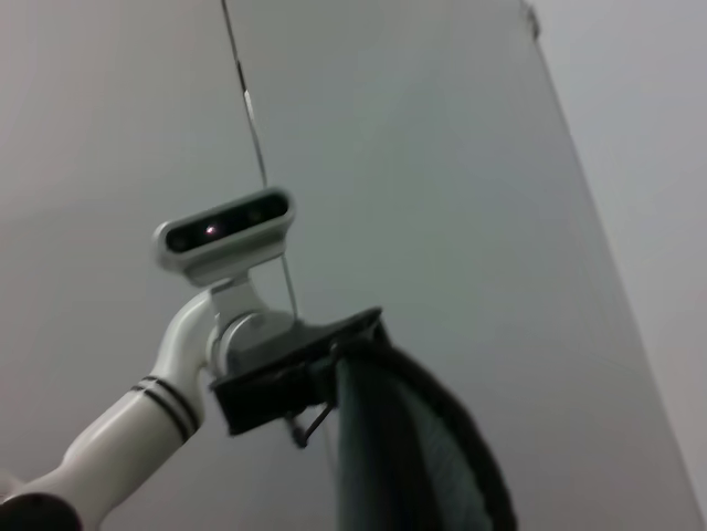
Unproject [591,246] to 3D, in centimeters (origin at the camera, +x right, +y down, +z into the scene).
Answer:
(29.1, -2.7, 85.0)

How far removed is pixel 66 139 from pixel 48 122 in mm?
31

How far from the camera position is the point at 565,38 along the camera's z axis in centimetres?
86.7

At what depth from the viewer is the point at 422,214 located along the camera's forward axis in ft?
2.706

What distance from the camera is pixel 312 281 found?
77.9 cm

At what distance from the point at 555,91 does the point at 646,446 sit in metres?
0.467

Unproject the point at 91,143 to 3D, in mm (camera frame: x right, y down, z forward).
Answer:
(-315, -145, 787)

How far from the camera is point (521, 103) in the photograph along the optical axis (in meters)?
0.893

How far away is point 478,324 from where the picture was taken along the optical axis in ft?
2.611

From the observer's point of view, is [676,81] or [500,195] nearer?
[676,81]

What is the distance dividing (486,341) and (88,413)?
44.6cm

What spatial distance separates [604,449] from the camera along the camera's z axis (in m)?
0.776

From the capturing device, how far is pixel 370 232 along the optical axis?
807 mm

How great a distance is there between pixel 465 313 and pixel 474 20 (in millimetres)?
410

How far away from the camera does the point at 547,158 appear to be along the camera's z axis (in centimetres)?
87.5

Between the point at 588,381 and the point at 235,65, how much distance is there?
0.577 meters

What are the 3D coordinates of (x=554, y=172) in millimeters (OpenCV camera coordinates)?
(250, -123, 872)

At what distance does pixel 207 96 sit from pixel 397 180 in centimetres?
25.5

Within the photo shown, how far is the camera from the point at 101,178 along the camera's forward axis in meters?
0.777

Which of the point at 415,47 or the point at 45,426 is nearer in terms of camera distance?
the point at 45,426

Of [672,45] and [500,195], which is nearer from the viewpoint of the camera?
[672,45]
